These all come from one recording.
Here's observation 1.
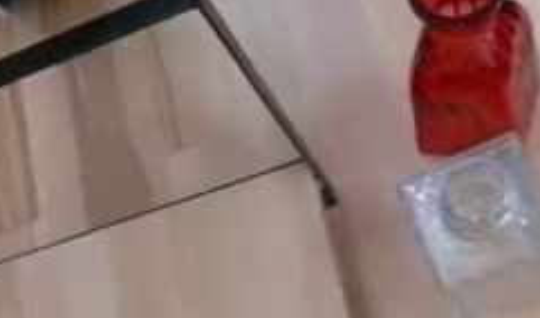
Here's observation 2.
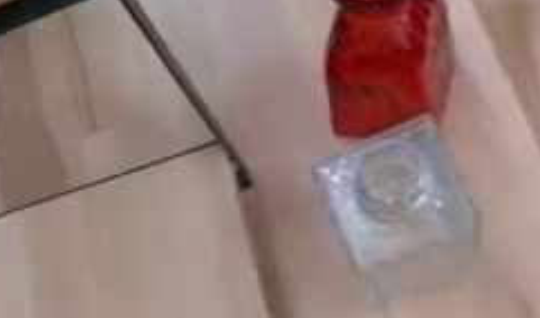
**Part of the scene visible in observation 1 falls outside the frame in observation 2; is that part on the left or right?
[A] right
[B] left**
[B]

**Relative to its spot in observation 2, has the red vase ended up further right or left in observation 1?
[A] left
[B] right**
[B]

